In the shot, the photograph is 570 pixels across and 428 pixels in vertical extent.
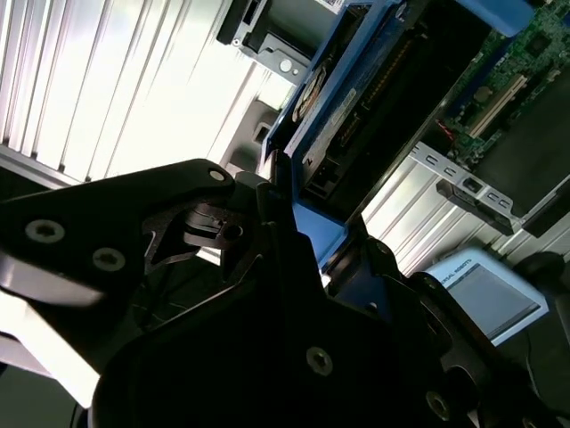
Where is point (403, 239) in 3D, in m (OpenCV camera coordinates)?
(0.190, 0.043, 0.562)

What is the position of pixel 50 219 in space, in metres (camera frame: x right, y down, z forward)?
(-0.047, 0.002, 0.070)

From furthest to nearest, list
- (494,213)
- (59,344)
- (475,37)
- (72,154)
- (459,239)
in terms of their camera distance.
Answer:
(459,239), (72,154), (494,213), (475,37), (59,344)

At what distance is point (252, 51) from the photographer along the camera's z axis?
0.27 m

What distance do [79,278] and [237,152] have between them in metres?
0.43

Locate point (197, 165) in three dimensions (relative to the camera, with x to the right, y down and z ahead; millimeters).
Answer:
(-27, -14, 109)

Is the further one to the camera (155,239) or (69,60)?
(69,60)

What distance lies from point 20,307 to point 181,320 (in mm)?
29

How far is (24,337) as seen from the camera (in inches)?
2.70

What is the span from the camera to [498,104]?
1.400 ft

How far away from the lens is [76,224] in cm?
7.2

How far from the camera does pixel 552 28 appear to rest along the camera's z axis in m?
0.40

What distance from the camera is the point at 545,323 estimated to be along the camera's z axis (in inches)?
23.46

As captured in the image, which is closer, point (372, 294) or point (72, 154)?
point (372, 294)

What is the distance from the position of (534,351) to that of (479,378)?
67.3 cm

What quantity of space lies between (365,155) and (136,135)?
0.43 metres

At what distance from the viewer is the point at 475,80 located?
1.384 feet

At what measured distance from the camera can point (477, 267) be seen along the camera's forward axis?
54.9 centimetres

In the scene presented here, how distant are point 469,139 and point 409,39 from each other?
0.41 m

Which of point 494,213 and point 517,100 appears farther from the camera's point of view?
point 517,100

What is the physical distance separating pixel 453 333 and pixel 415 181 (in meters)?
0.43

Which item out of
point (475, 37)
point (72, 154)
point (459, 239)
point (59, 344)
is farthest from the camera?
point (459, 239)

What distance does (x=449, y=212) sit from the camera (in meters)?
0.54
